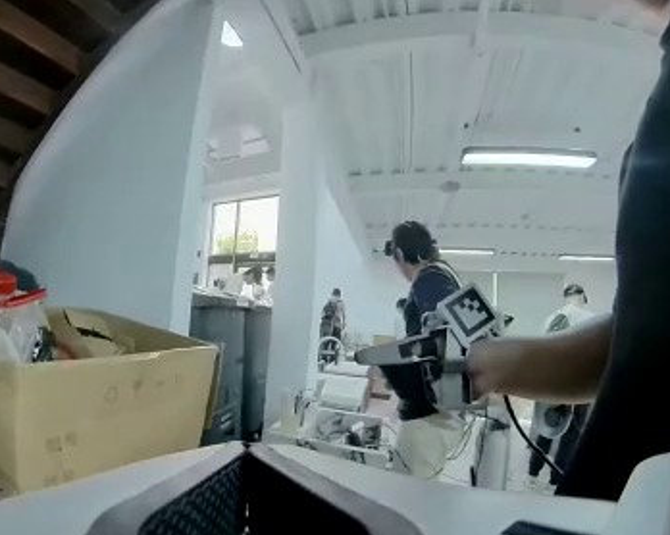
> The spot at (322, 102) vs the spot at (112, 164), which is nearer the lens?
1) the spot at (112, 164)
2) the spot at (322, 102)
1) the spot at (112, 164)
> What is the depth value of the spot at (386, 152)?
1) 2.99 m
2) 1.74 m
1) 2.99 m
> Which of these is closer to the viewer: the spot at (418, 127) or the spot at (185, 308)?
1) the spot at (185, 308)
2) the spot at (418, 127)
1) the spot at (185, 308)
> Tell me the depth offset from the spot at (276, 374) to the spot at (428, 122).
1) 0.93 m
2) 0.51 m
1) 0.93 m
